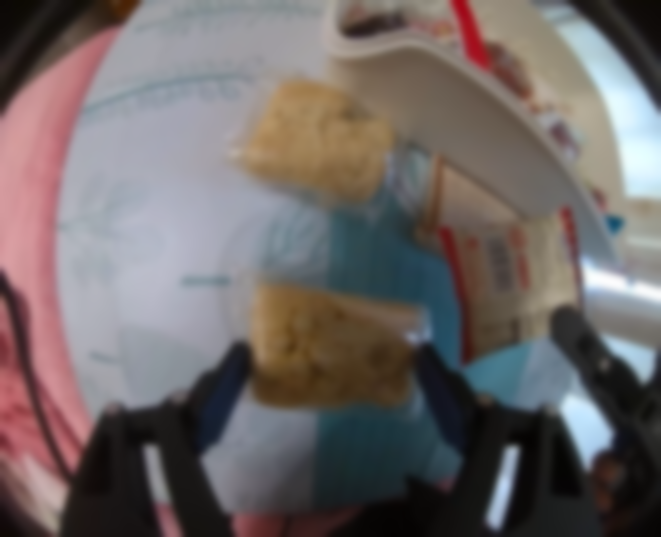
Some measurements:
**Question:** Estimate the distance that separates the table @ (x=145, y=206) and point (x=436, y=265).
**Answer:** around 19.0 centimetres

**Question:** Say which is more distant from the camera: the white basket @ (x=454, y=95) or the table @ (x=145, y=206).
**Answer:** the table

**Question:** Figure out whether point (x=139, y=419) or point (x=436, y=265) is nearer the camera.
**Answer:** point (x=139, y=419)

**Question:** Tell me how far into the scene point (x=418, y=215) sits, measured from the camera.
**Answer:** around 15.4 centimetres

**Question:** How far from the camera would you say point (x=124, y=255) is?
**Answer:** around 11.8 centimetres

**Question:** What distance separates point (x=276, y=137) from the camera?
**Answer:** around 10.0 centimetres

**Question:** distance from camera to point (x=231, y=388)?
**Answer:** around 8.8 centimetres

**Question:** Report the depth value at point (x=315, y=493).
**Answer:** around 17.3 centimetres

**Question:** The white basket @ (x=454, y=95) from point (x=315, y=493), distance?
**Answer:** around 29.6 centimetres

